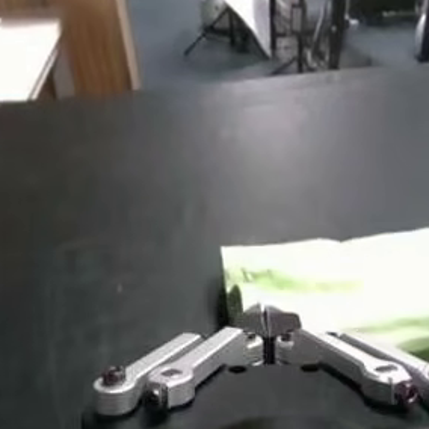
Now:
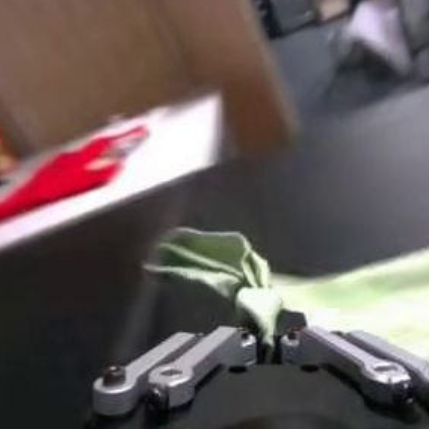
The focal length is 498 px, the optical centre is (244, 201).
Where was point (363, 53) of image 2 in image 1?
[231, 21]
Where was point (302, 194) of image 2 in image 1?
[108, 153]
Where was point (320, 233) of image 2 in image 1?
[111, 197]
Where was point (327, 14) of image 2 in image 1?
out of view
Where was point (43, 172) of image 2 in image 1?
out of view
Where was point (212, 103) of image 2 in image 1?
[52, 29]
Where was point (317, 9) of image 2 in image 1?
out of view
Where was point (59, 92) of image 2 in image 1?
out of view
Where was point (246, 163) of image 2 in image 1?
[63, 107]
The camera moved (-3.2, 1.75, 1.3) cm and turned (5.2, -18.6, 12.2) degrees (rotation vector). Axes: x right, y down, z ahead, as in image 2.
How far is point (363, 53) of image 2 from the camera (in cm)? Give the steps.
In image 1: (231, 21)
Lens distortion: small
Corrected for the turn = (231, 21) rotated by (-5.2, 18.6, -12.2) degrees = (360, 55)
Shift in x = 360 - 363 = -3 px, too small to triangulate
Estimated depth ≈ 352.8 cm
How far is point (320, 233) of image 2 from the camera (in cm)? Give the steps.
In image 1: (111, 197)
Lens distortion: small
Corrected for the turn = (111, 197) rotated by (-5.2, 18.6, -12.2) degrees = (281, 252)
Shift in x = 281 - 320 = -39 px
Pixels from centre = 281 - 244 = 37 px
Depth = (focal length × move right - pixels from centre × move ahead) / shift = (498 × (-3.2) - 37 × 1.3) / (-39) = (-1593.6 - 48.1) / (-39) = -1641.7 / (-39) = 42.1 cm
